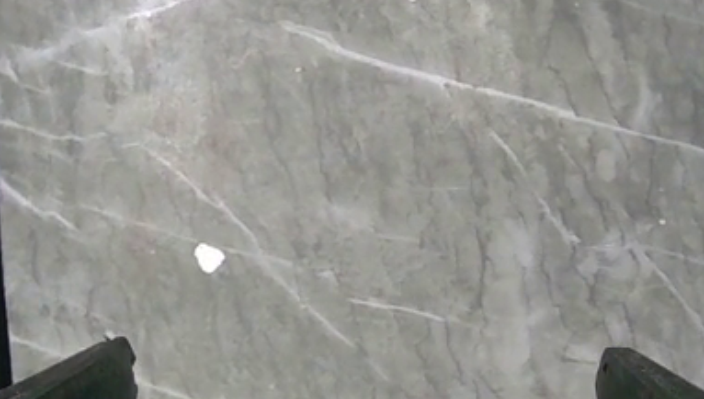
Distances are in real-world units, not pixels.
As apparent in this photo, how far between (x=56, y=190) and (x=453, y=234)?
13.6cm

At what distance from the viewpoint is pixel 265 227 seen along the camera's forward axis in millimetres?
268

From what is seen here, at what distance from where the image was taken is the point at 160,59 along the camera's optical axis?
0.907 feet

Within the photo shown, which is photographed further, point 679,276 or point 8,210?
point 8,210

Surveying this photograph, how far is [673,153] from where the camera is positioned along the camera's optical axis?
254 millimetres

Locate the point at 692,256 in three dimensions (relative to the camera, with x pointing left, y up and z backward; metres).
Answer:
(-0.110, -0.018, -0.251)

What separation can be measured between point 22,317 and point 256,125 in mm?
104

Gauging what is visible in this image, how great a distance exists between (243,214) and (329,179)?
0.102ft

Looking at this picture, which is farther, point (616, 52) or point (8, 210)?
point (8, 210)

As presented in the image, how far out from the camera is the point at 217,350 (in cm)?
26.7

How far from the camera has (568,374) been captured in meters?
0.252

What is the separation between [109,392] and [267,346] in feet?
0.419

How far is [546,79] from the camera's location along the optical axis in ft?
0.855

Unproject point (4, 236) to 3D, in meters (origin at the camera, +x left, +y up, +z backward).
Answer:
(0.119, -0.013, -0.278)

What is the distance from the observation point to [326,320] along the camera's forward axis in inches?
10.35

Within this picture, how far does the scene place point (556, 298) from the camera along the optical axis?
0.835ft

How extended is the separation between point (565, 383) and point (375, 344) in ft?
0.206

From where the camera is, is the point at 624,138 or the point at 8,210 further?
the point at 8,210

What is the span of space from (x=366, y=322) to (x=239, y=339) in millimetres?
43

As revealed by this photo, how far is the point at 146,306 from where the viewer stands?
271mm

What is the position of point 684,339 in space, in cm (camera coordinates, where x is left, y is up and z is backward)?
(-10.7, -4.5, -24.9)
